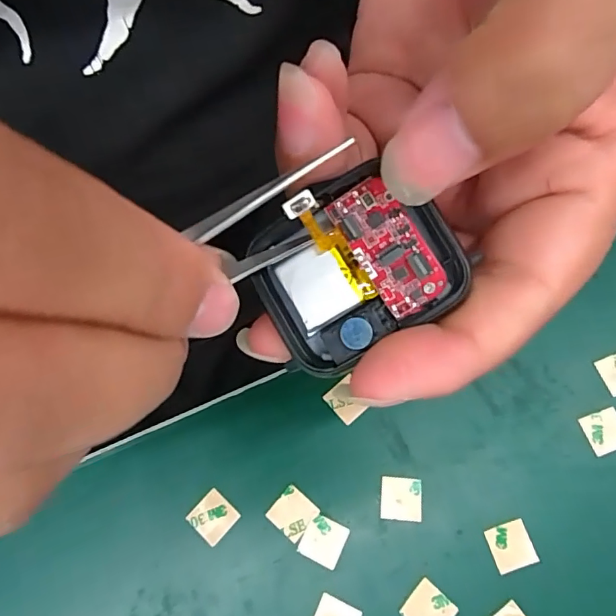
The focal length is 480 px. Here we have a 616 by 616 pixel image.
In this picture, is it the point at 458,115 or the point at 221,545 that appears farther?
the point at 221,545

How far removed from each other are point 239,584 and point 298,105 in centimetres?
16.2

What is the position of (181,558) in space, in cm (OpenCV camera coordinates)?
(-4.7, 9.4, 17.6)

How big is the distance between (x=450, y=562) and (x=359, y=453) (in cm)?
5.0

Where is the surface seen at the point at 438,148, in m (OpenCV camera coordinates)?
(0.025, -0.030, 0.090)

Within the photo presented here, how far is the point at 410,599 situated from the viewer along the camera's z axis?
0.551 feet

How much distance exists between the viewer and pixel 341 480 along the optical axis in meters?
0.18

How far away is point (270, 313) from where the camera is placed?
11.1cm

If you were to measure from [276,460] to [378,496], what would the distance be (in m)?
0.04

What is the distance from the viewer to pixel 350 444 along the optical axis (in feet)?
0.62

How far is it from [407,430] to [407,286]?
0.333 feet

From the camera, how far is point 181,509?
18.3 cm

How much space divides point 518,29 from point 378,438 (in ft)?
0.48

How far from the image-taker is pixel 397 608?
6.58 inches

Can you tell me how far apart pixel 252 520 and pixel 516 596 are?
9.9cm

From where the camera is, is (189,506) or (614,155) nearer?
(614,155)

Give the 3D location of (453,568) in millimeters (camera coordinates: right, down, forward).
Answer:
(53, 95, 171)

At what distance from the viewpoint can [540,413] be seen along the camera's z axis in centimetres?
18.8

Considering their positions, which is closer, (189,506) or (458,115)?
(458,115)

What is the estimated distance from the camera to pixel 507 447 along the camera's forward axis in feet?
0.60

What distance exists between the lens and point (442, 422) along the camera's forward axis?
0.616 feet
